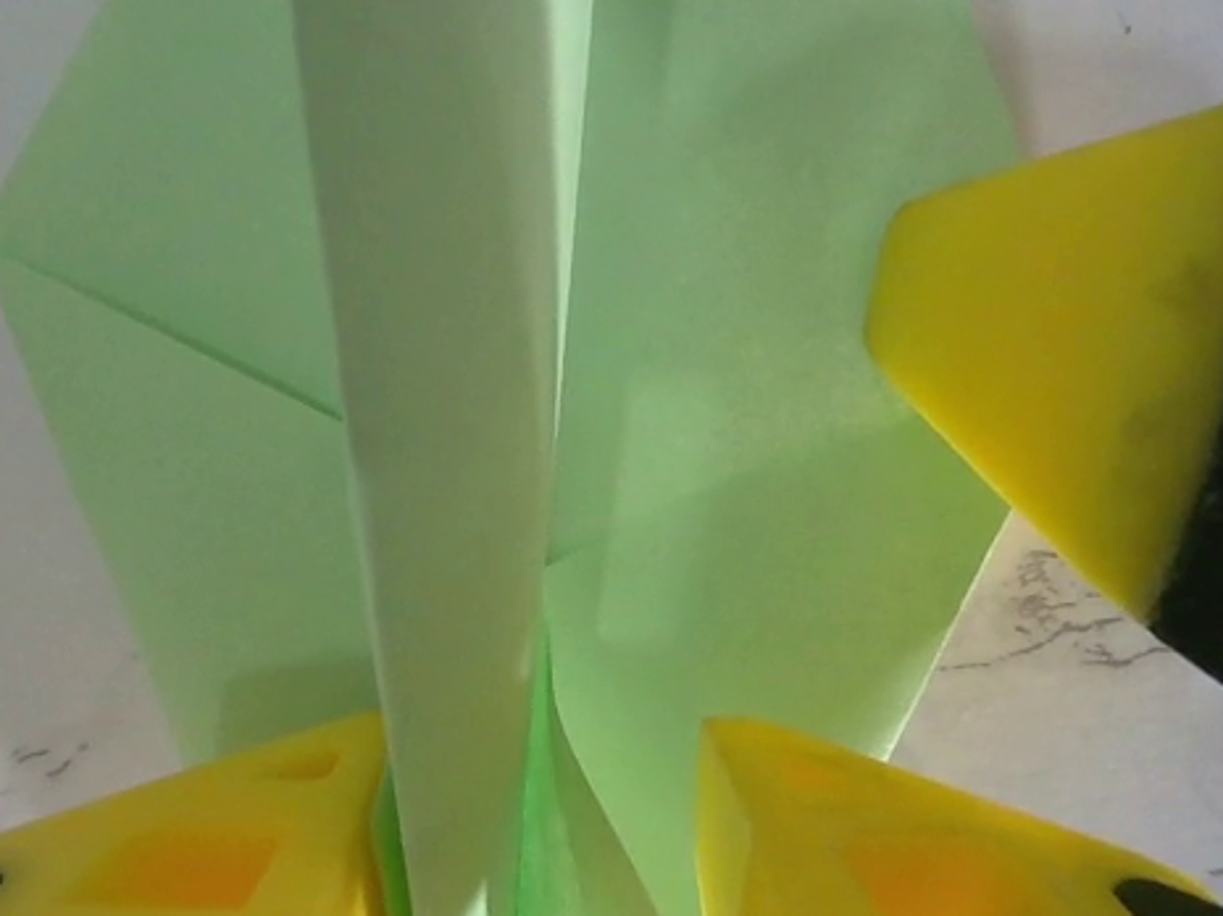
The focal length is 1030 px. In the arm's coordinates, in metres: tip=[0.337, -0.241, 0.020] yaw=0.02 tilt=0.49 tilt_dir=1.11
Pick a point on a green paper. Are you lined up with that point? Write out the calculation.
Green paper: at (771, 543)
Going straight down, the gripper lands at: (550, 755)
Error right in the picture ≈ 0.023 m
Error up in the picture ≈ 0.020 m
Picture right, in the arm's axes = (cos(yaw), sin(yaw)) = (cos(0.02), sin(0.02)) = (1.000, 0.020)
Picture up, in the arm's axes = (-sin(yaw), cos(yaw)) = (-0.020, 1.000)
Move = error right × picture right + error up × picture up = 0.023 × (1.000, 0.020) + 0.020 × (-0.020, 1.000) = (0.023, 0.020) m
New position = tip + move = (0.337, -0.241) + (0.023, 0.020) = (0.360, -0.221) m
Length of the move = √(0.023² + 0.020²) = 0.030 m
Lined up (within 0.02 m)? 0.030 ≥ 0.02, so no
